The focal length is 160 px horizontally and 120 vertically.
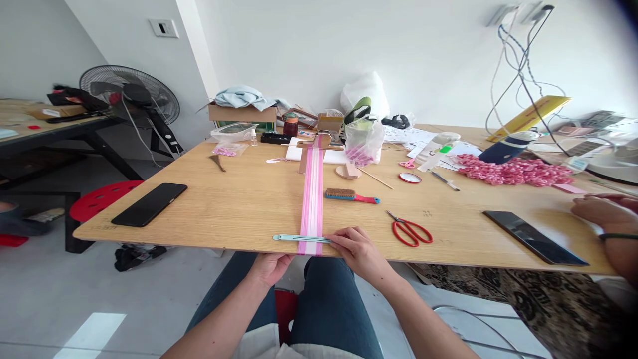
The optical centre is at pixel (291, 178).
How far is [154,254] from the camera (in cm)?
92.7

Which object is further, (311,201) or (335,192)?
(335,192)

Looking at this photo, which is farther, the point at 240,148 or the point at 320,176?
the point at 240,148

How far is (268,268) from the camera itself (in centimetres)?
31.6

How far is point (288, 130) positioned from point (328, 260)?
77.7 cm

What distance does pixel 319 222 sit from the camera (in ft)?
1.19

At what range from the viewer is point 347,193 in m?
0.44

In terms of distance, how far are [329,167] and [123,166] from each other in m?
1.45

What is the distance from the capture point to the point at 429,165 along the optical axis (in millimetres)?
617

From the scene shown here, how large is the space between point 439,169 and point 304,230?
684 millimetres

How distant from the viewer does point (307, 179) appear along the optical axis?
0.42 metres

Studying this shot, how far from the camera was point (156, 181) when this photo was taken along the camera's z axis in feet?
1.57

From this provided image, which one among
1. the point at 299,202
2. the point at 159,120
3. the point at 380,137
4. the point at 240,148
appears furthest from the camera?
the point at 159,120

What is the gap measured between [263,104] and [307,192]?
0.60 metres

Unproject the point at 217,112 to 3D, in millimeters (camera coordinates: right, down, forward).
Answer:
(-345, -408, 725)

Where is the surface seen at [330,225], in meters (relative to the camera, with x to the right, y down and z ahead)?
(0.097, 0.153, 0.386)

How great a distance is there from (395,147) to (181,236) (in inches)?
38.47

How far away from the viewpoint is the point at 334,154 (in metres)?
0.67

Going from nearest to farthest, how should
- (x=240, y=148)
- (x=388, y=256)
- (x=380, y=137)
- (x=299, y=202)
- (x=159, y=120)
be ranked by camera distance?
1. (x=388, y=256)
2. (x=299, y=202)
3. (x=380, y=137)
4. (x=240, y=148)
5. (x=159, y=120)

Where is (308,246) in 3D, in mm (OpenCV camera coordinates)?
(36, 190, 331)

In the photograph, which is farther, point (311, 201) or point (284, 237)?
point (311, 201)

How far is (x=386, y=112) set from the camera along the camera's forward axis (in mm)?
1045

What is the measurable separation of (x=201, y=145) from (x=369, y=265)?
2.658ft
